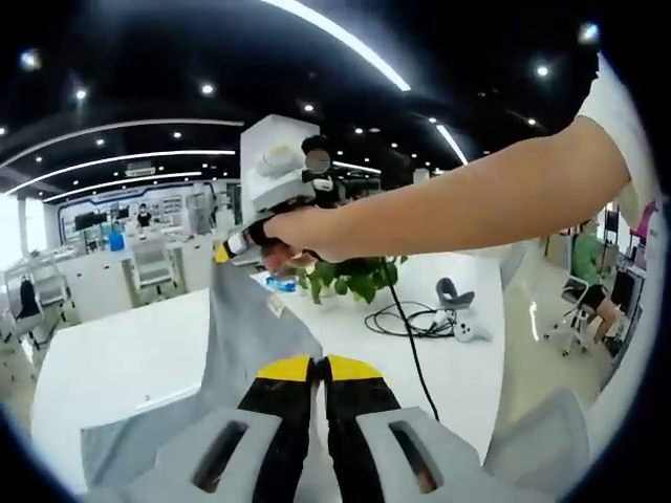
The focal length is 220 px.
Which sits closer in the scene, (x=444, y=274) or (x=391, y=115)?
(x=444, y=274)

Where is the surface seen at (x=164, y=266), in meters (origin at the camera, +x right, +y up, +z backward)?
(-1.849, -0.123, -2.022)

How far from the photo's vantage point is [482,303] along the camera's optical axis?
0.756 m

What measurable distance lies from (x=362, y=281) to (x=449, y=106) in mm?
3778

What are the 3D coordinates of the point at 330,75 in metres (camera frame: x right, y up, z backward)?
(0.040, 2.421, -2.279)

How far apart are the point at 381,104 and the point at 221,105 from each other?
8.418 feet

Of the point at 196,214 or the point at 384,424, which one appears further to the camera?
the point at 196,214

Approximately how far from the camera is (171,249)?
212.6 centimetres

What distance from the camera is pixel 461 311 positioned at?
0.715m

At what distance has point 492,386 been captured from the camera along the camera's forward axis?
0.349 meters

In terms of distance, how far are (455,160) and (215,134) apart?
5.858 meters

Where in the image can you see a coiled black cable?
(411, 320)

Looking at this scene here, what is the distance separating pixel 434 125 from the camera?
343.3cm

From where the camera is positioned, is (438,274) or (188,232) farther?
(188,232)

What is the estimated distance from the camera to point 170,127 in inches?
110.92

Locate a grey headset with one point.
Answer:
[454, 294]

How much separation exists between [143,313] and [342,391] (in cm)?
100.2

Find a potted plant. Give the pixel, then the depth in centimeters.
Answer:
[356,277], 71.9 centimeters

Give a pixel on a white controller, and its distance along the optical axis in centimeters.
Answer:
[468,331], 54.0 centimeters

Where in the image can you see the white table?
(114,366)

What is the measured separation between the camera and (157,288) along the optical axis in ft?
6.943

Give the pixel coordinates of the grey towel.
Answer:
[244,333]

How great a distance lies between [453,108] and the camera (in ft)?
8.917
